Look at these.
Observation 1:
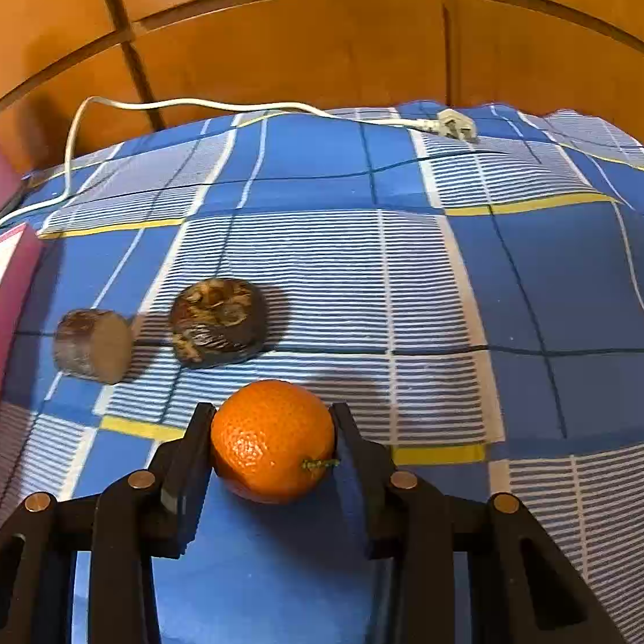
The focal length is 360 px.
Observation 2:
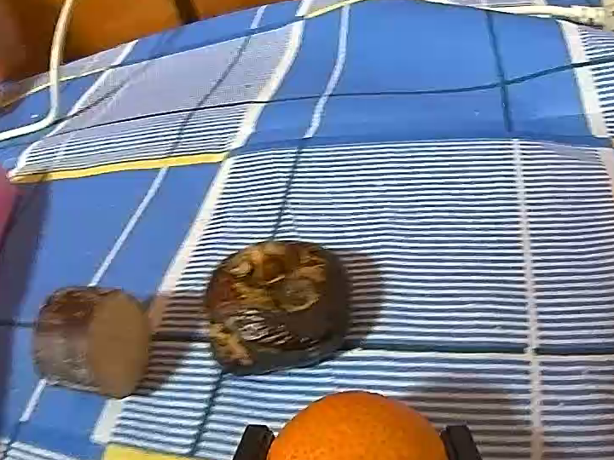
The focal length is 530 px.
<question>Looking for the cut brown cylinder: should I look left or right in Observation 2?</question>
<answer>left</answer>
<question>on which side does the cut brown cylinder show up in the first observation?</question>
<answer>left</answer>
